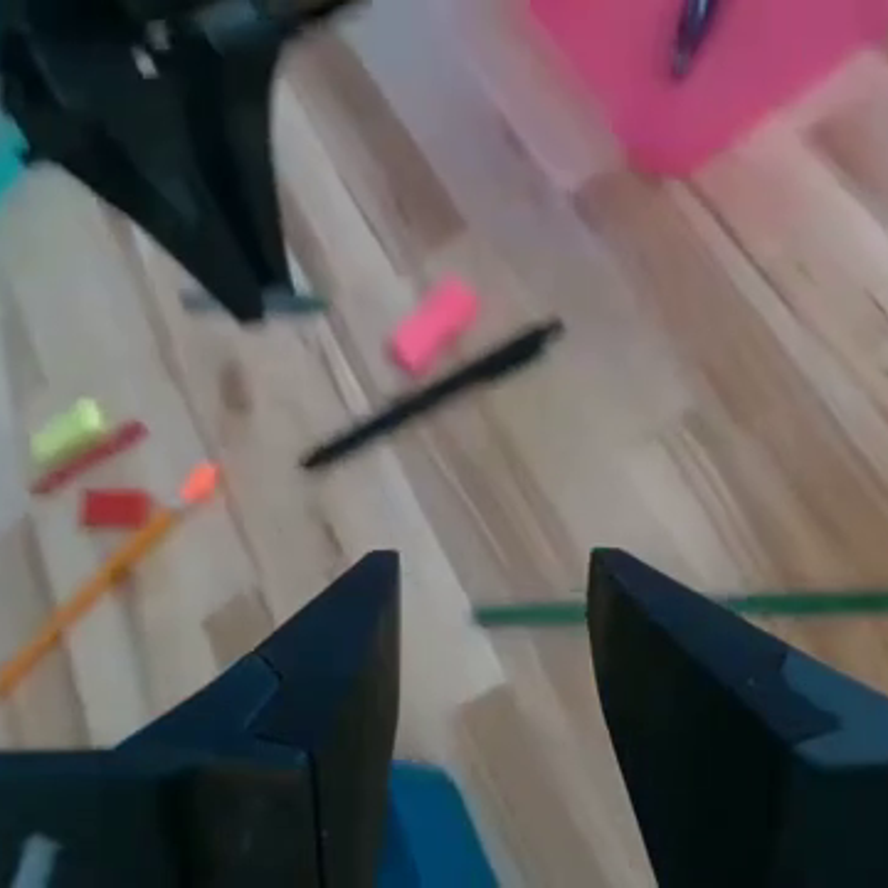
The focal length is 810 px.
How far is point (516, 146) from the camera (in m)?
0.39
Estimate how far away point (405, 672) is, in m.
0.35
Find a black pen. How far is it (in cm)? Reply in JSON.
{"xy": [514, 353], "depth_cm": 36.4}
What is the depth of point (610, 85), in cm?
37.7
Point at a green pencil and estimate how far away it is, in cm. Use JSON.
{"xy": [859, 603], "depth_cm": 28.8}
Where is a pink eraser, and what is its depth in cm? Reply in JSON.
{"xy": [447, 312], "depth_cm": 38.3}
